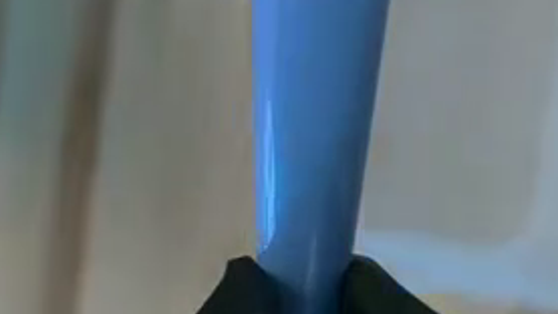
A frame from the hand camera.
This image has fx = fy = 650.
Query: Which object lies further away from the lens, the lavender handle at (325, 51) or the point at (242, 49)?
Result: point at (242, 49)
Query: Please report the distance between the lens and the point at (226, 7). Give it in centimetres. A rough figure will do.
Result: 27
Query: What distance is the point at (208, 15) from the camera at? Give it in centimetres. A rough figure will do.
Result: 26
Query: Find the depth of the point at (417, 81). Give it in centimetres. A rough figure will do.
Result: 27
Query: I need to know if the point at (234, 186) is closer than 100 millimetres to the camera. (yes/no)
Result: No.
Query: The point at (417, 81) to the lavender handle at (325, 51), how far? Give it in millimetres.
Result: 198
